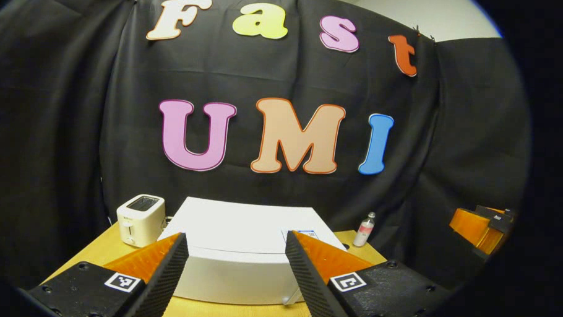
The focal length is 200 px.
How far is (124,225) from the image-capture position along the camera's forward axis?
42.7 cm

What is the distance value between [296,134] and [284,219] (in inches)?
13.40

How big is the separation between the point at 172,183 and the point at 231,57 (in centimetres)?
61.0

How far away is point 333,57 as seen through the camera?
659 millimetres

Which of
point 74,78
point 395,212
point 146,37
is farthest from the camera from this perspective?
point 395,212

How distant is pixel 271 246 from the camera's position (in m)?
0.355

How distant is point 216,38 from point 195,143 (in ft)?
1.634

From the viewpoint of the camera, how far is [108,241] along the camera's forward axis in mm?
418

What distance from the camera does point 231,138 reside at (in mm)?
674

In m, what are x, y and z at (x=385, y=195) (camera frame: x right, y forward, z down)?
(0.485, 0.812, 0.196)

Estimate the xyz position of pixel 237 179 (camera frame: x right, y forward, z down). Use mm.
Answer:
(-156, 702, 89)

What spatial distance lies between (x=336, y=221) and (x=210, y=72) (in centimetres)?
85.4

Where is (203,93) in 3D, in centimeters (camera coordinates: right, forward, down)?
(-27.8, 65.0, -27.4)

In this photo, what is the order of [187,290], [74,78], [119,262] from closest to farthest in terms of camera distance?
[119,262]
[187,290]
[74,78]

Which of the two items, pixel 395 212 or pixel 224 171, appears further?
pixel 395 212

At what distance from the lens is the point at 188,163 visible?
68.5cm

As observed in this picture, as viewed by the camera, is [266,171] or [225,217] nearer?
[225,217]

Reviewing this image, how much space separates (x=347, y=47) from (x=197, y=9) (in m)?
0.695

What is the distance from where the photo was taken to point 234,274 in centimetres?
29.7

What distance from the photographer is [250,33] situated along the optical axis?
2.053 feet

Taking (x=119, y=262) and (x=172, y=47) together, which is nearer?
(x=119, y=262)

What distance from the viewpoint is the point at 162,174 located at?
0.685 metres

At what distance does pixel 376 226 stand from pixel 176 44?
1.303 metres
